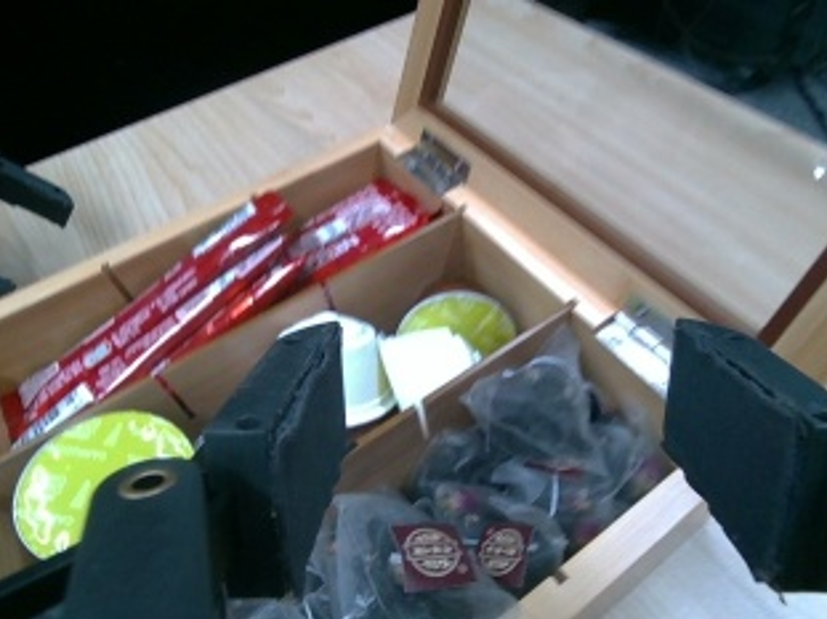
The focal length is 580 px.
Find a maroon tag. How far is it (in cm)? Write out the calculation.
Pixel: (434, 559)
Edges: (401, 561), (464, 548)
Size in pixels = √((464 - 401)² + (561 - 548)²) = 64 px
True size ≈ 1.7 cm
Depth = focal length × true size / size in pixels = 580 × 1.7 / 64 = 15.4 cm
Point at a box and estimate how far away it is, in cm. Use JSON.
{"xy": [514, 243], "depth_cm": 23.6}
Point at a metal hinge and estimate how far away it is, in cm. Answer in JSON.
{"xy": [434, 166], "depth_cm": 27.2}
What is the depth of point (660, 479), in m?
0.202
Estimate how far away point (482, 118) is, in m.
0.262
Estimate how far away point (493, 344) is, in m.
0.244
